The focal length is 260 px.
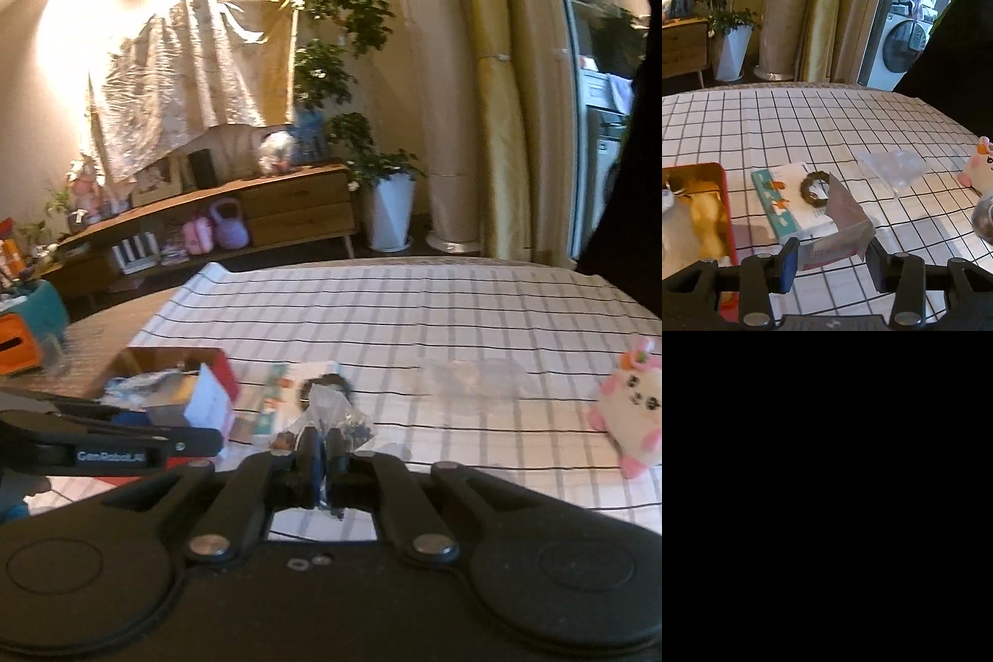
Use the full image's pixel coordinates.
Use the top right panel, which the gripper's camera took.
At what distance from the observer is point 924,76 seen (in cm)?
77.9

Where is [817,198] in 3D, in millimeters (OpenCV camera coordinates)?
(-13, 42, 326)

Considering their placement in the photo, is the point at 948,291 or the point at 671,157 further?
the point at 671,157

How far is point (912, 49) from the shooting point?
6.251 feet

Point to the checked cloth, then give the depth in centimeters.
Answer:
(800,124), 51.3 centimeters

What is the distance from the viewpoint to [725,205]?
261 mm

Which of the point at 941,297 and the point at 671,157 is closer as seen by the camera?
the point at 941,297

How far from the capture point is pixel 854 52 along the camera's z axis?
1.63 m

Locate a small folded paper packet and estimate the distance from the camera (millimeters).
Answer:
(835,248), 133 millimeters

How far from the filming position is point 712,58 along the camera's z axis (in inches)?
60.49

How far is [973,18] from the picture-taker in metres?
0.63

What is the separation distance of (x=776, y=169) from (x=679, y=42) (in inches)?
55.85

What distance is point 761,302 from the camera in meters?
0.07

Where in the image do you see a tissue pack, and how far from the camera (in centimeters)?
(786, 203), 32.4 centimeters

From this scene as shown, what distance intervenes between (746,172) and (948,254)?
1.073 ft

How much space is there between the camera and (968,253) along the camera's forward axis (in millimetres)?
333

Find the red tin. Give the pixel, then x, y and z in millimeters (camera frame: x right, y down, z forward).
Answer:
[725,193], at (-115, 30, 272)

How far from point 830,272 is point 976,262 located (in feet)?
0.74

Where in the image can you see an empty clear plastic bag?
[893,166]

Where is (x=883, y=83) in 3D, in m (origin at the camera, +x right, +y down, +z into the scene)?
(0.443, -0.665, 1.968)

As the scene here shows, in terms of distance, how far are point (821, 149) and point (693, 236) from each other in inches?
11.12

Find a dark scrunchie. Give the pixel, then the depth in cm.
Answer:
(814,189), 34.8 cm

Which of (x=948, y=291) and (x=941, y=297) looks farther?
(x=941, y=297)
